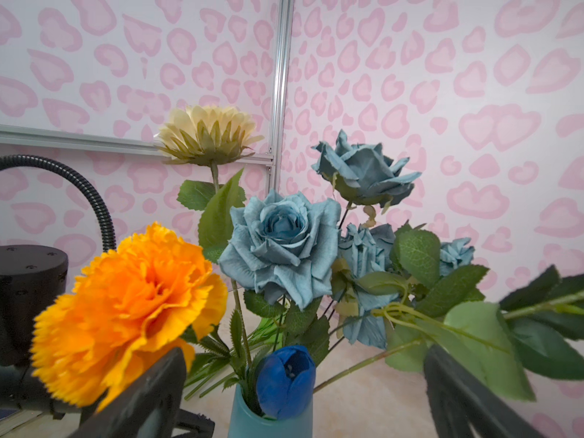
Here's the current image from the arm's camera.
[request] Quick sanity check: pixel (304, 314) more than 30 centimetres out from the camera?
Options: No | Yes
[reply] No
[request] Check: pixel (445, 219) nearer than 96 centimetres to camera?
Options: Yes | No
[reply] Yes
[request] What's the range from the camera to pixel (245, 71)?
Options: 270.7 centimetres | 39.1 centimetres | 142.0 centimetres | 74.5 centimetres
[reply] 74.5 centimetres
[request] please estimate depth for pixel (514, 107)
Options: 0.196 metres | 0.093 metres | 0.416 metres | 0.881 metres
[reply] 0.416 metres
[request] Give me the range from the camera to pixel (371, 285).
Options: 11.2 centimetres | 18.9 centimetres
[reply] 18.9 centimetres
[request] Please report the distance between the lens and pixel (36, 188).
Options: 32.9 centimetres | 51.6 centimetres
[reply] 51.6 centimetres
